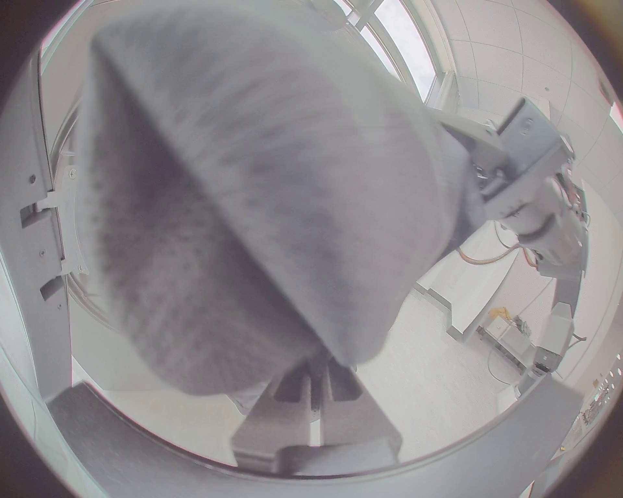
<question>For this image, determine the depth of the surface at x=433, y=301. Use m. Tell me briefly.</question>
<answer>Measured from the camera, the surface at x=433, y=301 is 1.87 meters away.</answer>
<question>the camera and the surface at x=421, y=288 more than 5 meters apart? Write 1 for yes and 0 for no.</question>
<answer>0</answer>
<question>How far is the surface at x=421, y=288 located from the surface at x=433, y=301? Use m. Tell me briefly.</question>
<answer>Between the surface at x=421, y=288 and the surface at x=433, y=301, the distance is 0.24 meters.</answer>
